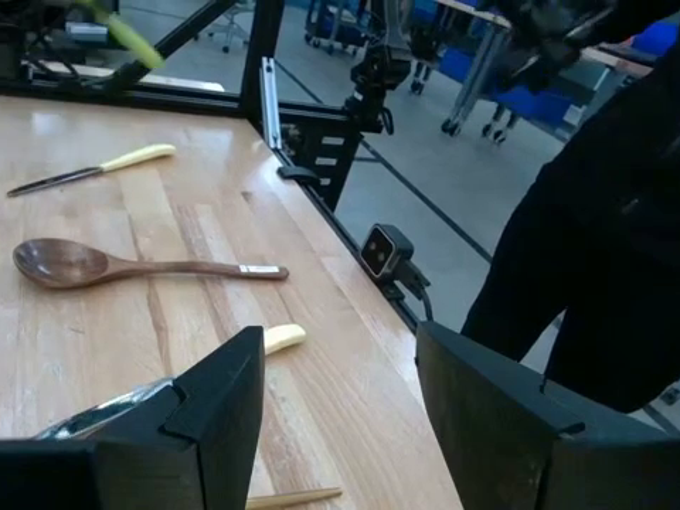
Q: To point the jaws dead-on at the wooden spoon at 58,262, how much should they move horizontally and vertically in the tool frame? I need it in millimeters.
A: left 199 millimeters, down 72 millimeters
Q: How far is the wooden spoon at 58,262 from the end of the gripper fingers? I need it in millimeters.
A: 324 millimeters
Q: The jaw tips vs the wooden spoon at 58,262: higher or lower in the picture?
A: lower
